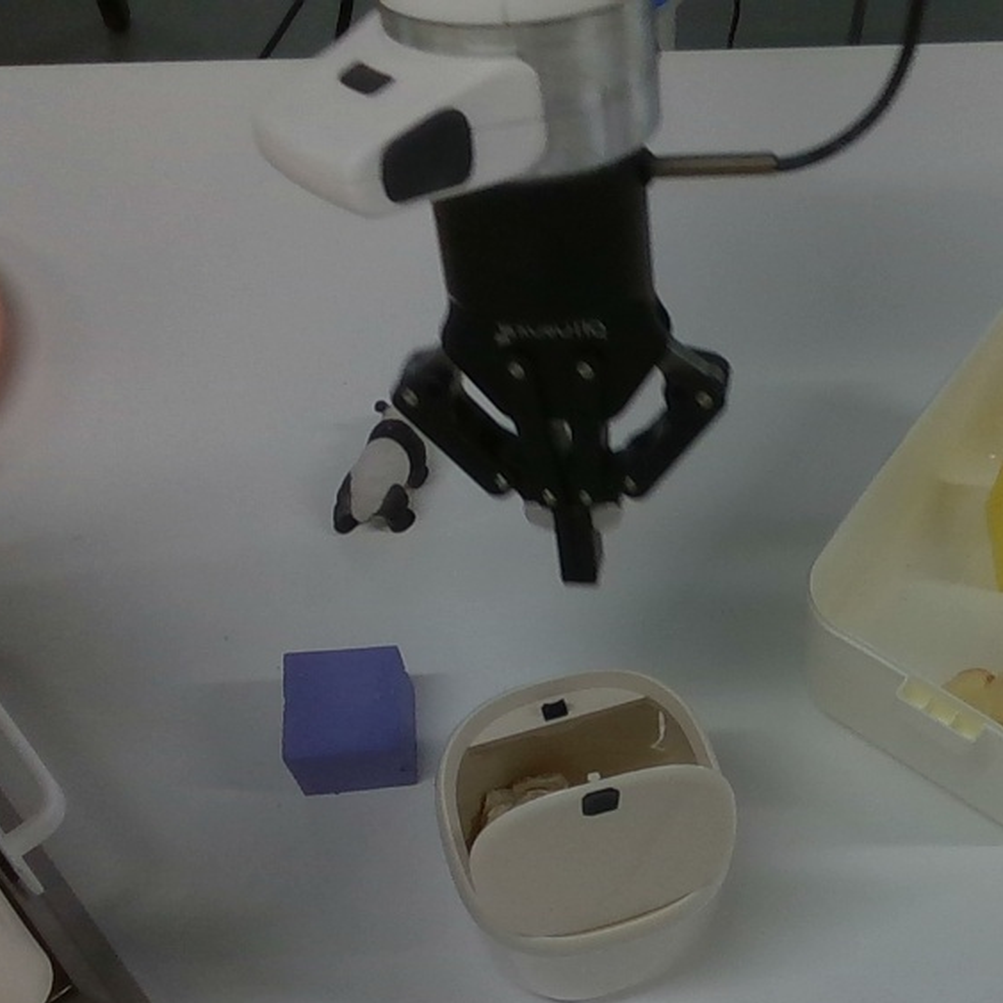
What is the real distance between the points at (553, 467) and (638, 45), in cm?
16.5
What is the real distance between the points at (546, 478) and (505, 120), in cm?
15.7
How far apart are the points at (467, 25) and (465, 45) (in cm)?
0.6
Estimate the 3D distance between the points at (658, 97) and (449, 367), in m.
0.130
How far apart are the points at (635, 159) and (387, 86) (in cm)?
9.6
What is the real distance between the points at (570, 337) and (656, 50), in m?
0.105
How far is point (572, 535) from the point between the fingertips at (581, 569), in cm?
1.7
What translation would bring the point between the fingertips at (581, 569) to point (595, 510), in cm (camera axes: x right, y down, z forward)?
0.7, -2.2, -2.7
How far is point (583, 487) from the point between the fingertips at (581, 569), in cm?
5.0
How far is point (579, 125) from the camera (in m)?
0.492
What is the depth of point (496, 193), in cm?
51.7
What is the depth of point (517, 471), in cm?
61.0
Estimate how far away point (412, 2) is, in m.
0.476
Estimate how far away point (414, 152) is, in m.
0.470
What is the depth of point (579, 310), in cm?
53.5
